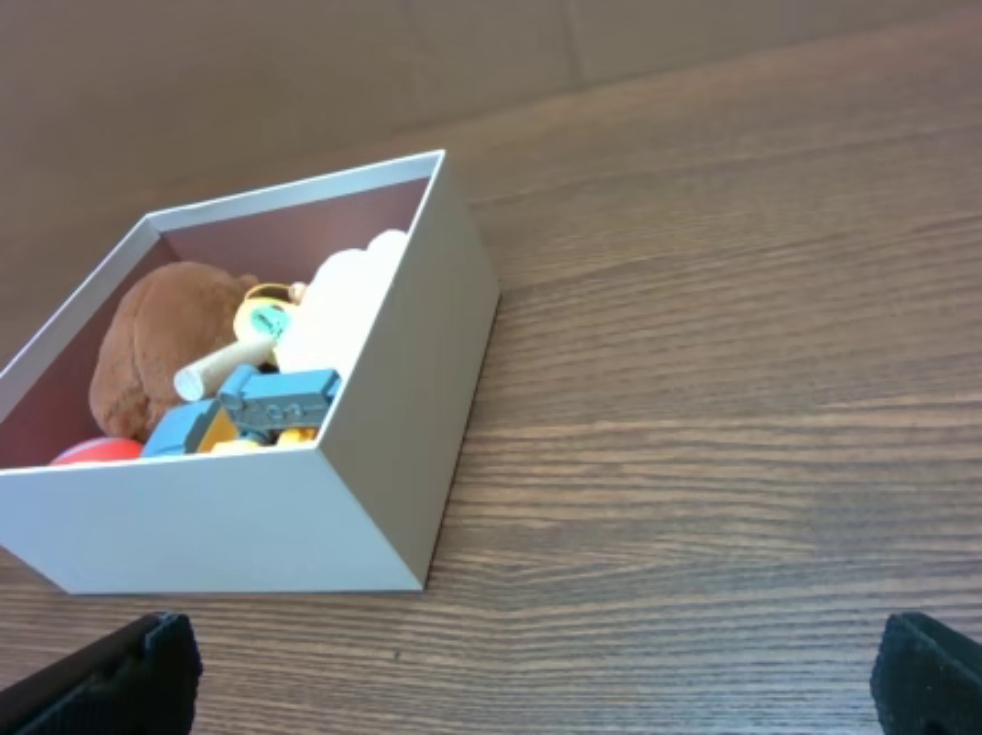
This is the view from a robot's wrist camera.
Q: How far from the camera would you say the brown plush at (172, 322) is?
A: Close to 0.340 m.
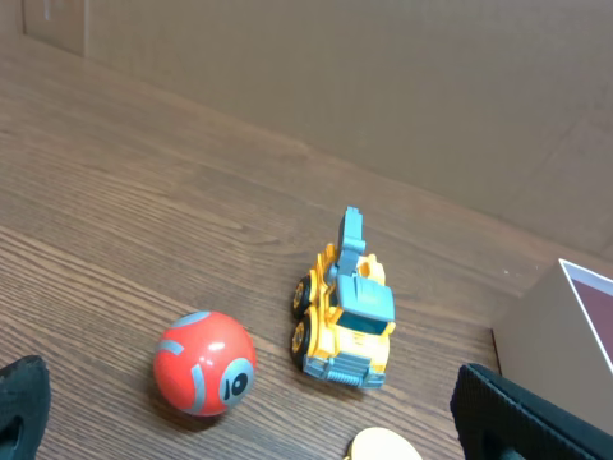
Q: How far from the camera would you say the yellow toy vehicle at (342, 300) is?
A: Close to 0.270 m.
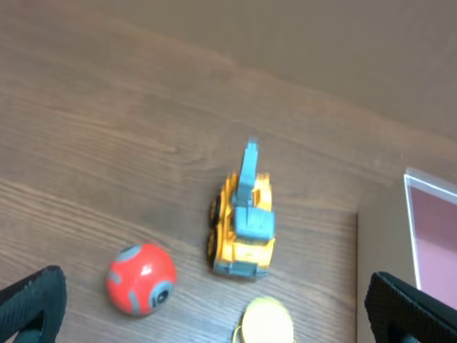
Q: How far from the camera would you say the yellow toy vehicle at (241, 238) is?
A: Close to 0.288 m.
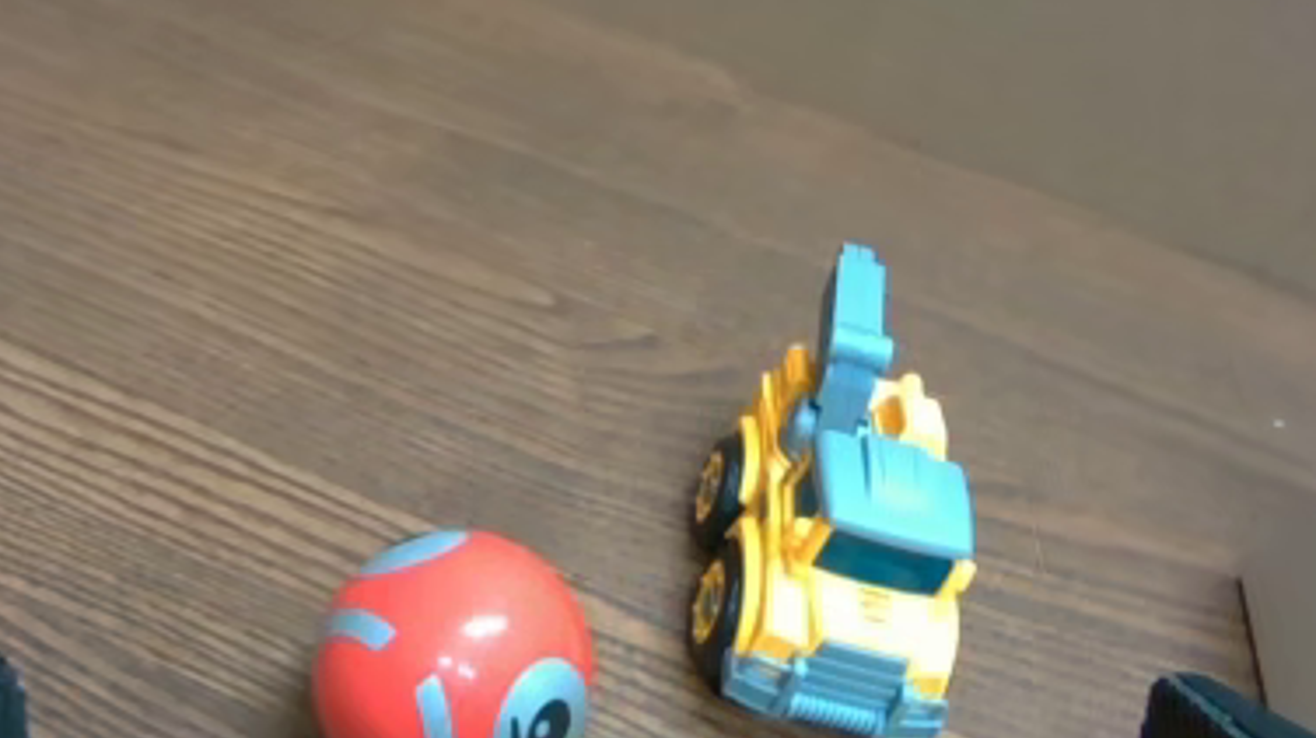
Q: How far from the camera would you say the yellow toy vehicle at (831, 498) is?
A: Close to 0.270 m.
